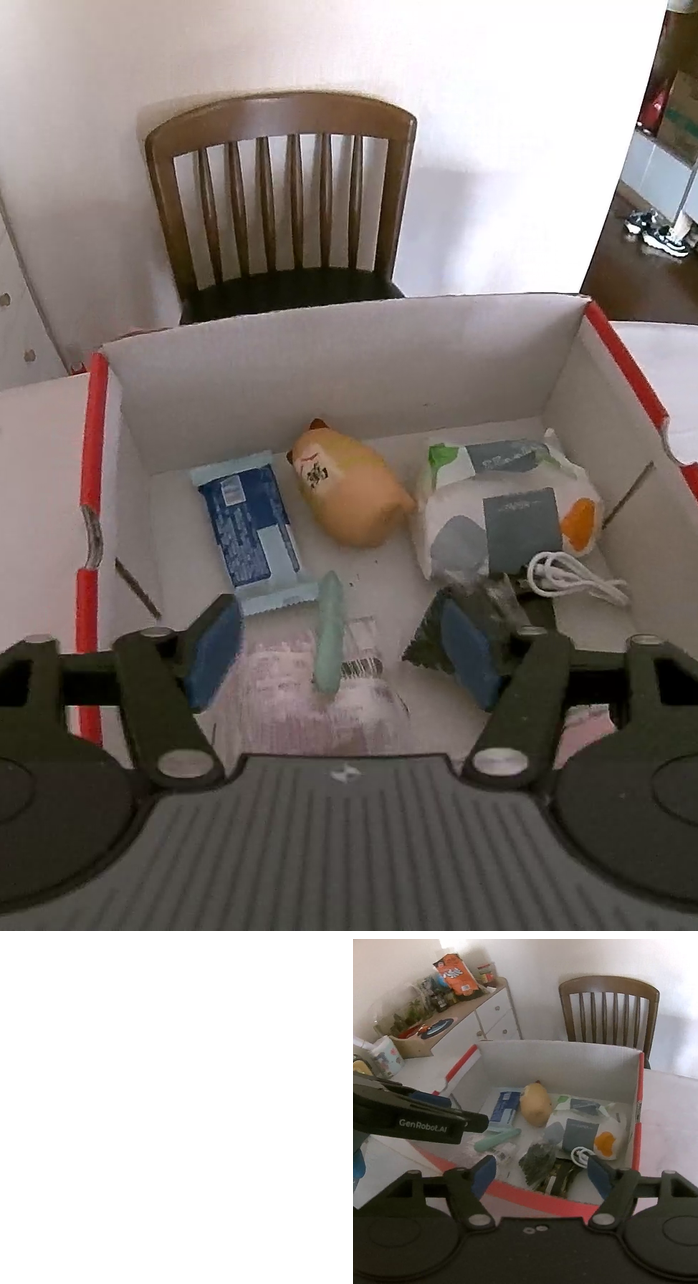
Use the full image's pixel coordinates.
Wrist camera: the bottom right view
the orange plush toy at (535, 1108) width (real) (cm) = 5
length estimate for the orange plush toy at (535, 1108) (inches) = 3
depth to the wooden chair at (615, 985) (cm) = 76
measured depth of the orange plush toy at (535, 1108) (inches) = 12
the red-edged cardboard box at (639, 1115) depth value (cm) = 20
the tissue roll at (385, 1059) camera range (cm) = 53
